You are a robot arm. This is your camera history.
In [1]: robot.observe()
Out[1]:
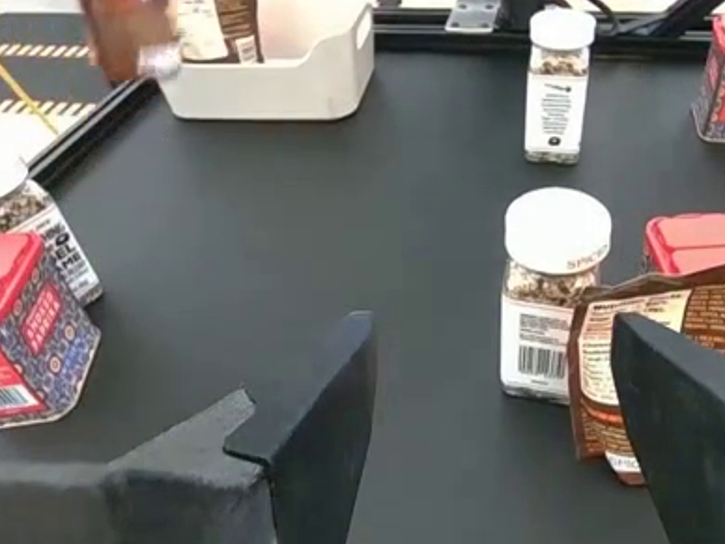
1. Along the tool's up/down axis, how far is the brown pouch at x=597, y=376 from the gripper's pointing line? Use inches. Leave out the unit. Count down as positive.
3.3
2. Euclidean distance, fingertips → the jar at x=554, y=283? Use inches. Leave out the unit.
6.0
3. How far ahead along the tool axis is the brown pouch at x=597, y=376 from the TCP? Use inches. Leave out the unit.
4.8
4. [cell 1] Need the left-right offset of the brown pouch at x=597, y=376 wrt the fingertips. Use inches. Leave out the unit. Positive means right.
2.2
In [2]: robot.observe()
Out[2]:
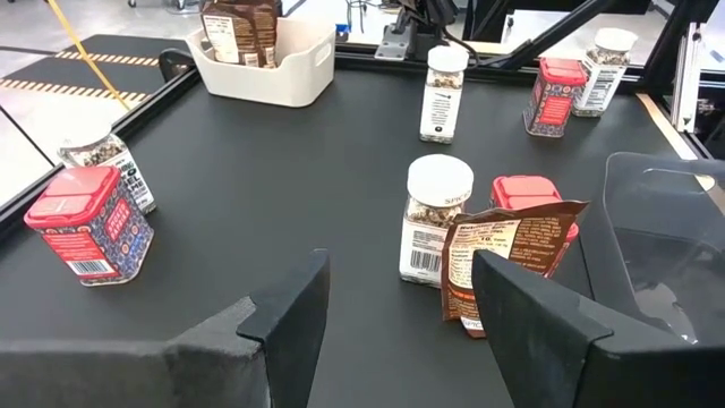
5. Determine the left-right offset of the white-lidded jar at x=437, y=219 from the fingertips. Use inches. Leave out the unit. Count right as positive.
1.5
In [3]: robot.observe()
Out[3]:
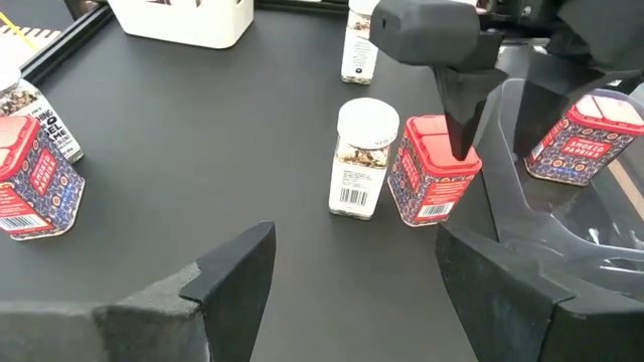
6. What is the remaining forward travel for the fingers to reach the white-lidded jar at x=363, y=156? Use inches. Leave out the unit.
5.6
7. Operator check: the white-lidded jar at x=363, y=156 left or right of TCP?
right
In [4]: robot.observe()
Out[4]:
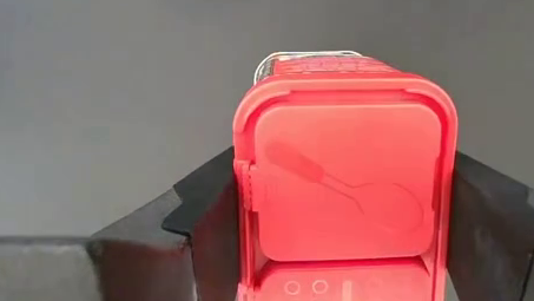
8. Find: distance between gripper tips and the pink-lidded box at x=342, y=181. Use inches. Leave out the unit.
1.3
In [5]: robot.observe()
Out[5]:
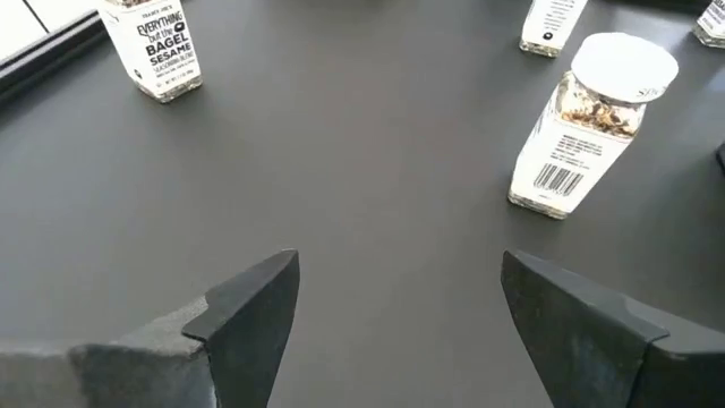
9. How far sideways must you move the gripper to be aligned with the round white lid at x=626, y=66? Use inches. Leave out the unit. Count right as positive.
4.6
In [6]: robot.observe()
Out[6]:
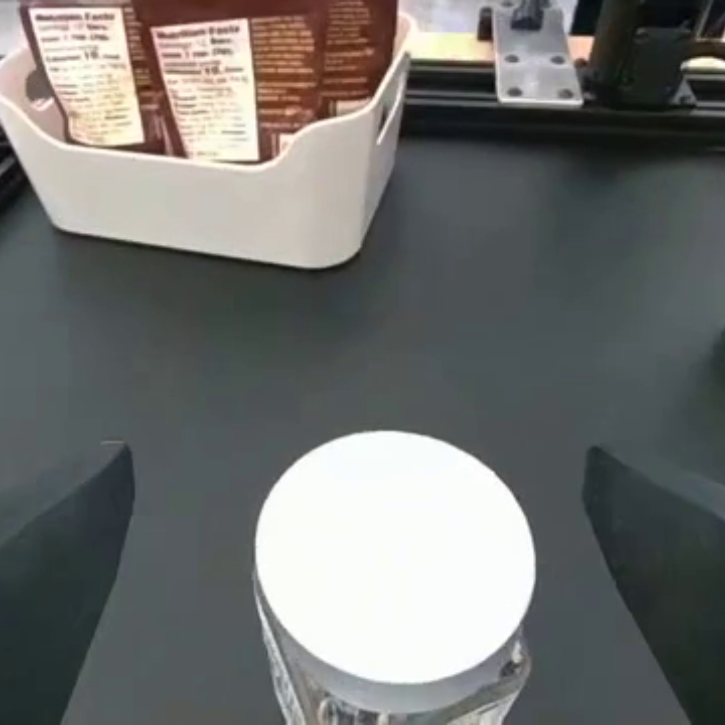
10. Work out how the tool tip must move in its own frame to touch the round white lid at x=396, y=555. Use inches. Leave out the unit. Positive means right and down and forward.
(0.2, 0.3, -0.4)
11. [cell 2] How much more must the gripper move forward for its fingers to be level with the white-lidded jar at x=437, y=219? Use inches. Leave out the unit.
5.6
